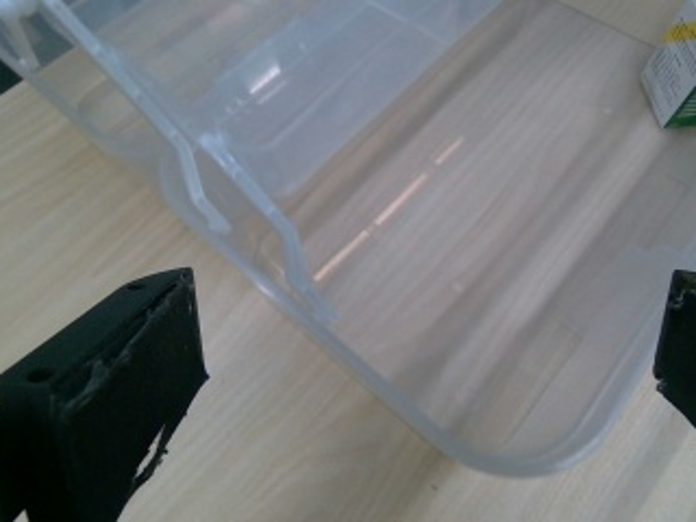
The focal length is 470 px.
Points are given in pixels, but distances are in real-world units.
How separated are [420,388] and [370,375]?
1.05 inches

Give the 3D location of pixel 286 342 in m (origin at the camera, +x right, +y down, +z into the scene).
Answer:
(-0.033, 0.044, 0.260)

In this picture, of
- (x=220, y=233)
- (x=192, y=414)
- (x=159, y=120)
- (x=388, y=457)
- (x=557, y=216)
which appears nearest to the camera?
(x=388, y=457)

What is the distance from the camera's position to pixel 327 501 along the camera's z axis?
0.225m

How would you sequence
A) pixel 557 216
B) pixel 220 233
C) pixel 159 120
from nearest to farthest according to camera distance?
1. pixel 557 216
2. pixel 220 233
3. pixel 159 120

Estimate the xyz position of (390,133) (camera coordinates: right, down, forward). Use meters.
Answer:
(0.029, -0.084, 0.311)

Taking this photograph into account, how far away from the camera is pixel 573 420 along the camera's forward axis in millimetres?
225

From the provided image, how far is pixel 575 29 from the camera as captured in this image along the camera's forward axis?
13.15 inches

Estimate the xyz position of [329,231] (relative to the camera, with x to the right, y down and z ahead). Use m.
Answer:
(-0.010, -0.018, 0.284)

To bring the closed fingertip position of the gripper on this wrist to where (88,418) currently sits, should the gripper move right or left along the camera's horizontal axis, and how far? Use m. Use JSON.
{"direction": "left", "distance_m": 0.052}

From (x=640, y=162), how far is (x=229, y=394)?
0.919ft

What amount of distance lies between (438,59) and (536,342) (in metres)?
0.212

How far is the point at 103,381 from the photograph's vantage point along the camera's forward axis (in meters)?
0.066

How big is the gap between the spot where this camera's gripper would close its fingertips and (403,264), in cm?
15.9

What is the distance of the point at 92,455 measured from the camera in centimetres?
6.4

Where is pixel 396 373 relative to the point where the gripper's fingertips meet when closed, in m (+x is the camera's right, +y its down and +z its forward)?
(0.007, 0.051, 0.133)

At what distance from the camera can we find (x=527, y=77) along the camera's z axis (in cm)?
31.9

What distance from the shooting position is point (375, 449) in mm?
232

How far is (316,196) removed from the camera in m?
0.296

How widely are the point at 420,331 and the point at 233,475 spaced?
0.117 meters

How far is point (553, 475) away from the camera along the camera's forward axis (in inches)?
8.54

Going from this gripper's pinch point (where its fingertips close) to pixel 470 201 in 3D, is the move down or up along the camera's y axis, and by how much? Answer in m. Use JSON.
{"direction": "up", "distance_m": 0.044}

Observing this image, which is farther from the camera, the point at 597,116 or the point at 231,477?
the point at 597,116

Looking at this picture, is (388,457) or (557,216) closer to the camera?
(388,457)

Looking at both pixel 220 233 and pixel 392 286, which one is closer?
pixel 392 286

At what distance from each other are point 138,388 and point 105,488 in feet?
0.045
